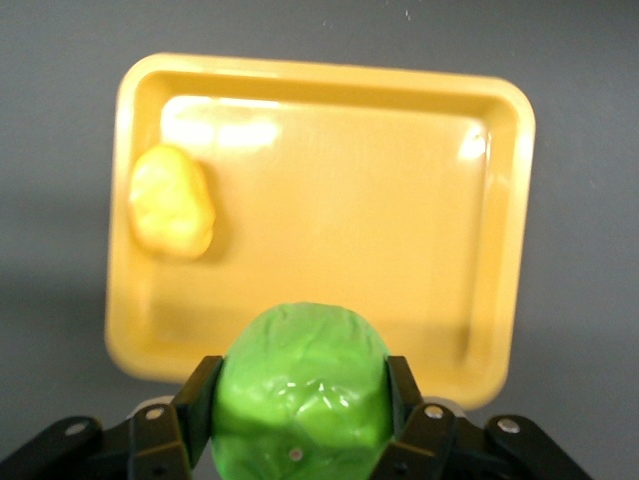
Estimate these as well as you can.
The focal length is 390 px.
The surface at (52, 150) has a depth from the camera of 33.5 cm.
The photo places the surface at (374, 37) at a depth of 32.4 cm.
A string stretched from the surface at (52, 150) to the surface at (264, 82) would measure 19.8 cm.
